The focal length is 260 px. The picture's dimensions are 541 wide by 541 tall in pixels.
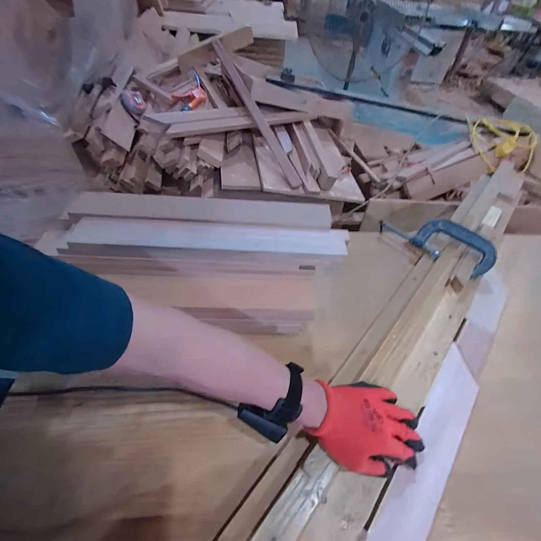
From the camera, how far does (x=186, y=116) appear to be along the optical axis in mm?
920

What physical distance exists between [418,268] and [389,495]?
0.457m

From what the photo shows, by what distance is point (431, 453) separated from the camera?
0.397 m

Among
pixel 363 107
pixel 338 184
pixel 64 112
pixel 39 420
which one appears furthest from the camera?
pixel 363 107

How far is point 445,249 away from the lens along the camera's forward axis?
653 millimetres

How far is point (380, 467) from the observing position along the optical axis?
34.7 centimetres

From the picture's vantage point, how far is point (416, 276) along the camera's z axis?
0.613 m

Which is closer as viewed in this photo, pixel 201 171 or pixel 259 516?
pixel 259 516

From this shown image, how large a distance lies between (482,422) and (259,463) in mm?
376

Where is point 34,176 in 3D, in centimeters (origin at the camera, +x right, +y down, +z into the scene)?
(-79.6, -31.7, 88.7)

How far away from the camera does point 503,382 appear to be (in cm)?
48.4

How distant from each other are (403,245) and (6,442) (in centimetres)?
87.6

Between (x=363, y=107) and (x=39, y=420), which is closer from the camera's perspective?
(x=39, y=420)

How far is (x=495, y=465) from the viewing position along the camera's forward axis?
405 mm

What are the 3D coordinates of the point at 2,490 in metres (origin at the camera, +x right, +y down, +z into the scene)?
(-0.357, 0.293, 0.351)

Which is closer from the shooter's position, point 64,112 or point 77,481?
point 77,481

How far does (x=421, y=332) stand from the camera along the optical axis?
506 mm

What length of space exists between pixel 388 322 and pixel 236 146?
0.889 m

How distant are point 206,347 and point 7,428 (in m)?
0.382

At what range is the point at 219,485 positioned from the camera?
37.0 centimetres

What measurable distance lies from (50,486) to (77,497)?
0.143ft

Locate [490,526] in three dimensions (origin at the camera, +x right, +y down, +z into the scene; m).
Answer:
(0.300, 0.349, 0.359)

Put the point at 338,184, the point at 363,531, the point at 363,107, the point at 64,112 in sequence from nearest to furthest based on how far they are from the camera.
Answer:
the point at 363,531, the point at 64,112, the point at 338,184, the point at 363,107
